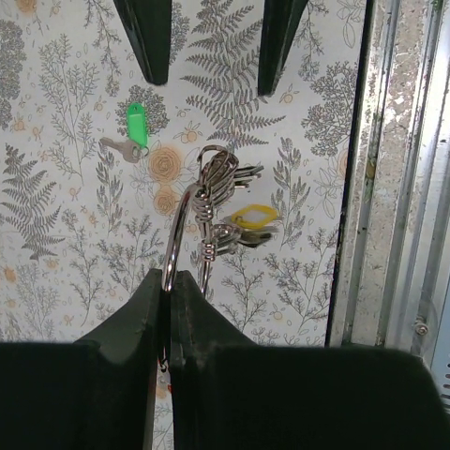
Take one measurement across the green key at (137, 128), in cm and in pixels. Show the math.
Actual size ≈ 4.2 cm
Endpoints: (137, 103), (137, 143)
Size in the image = 143 − 103 = 40 px
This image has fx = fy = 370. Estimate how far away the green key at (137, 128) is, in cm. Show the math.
Depth = focal length × actual size / size in the image = 370 × 4.2 / 40 = 38.9 cm
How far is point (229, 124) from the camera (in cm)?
36.1
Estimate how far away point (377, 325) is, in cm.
35.3
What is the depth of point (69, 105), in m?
0.423
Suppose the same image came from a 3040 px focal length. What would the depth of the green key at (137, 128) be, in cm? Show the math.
Depth = focal length × actual size / size in the image = 3040 × 4.2 / 40 = 319.2 cm
